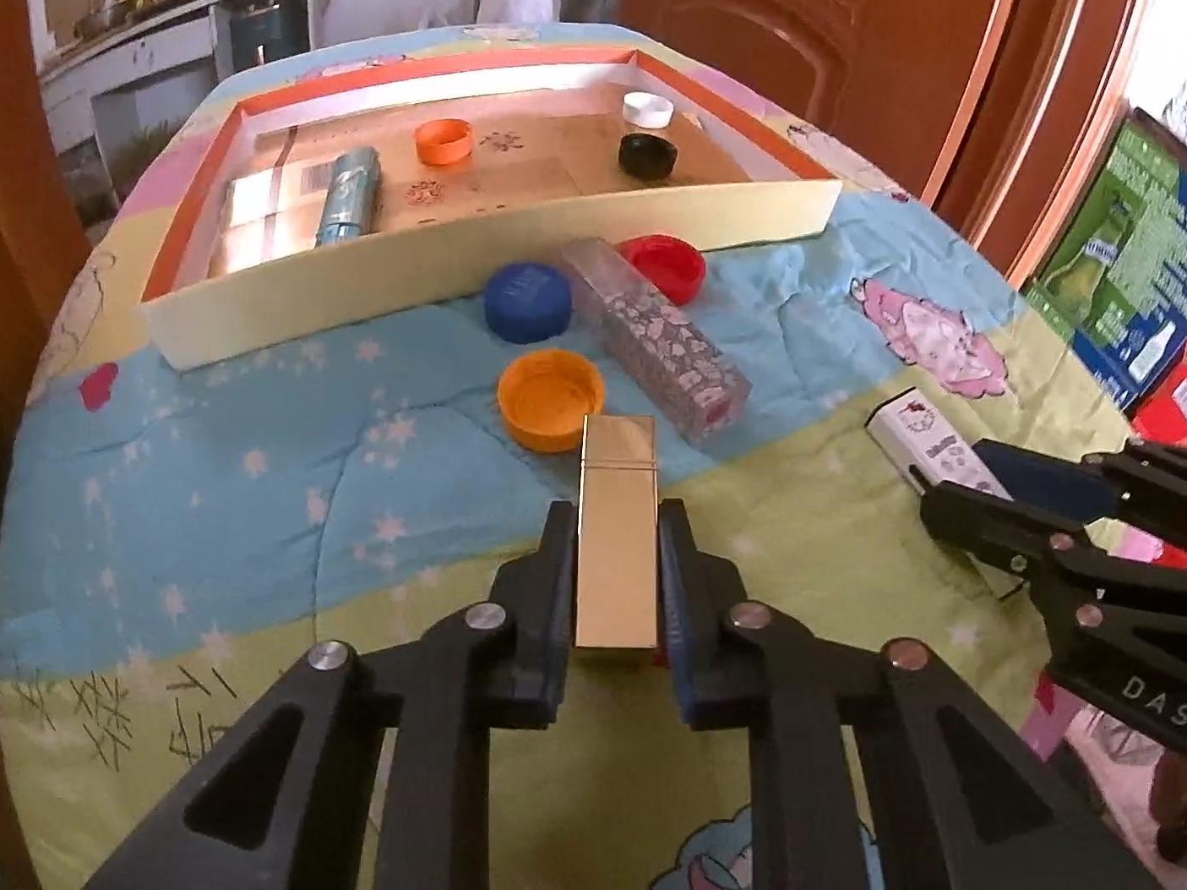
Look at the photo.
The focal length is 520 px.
Measured from the camera, the closer of the gold box and the cream tray is the gold box.
Of the red cap at (663, 268) and the orange cap at (551, 399), the camera is farther from the red cap.
The teal tube lies at roughly 0.19 m from the camera.
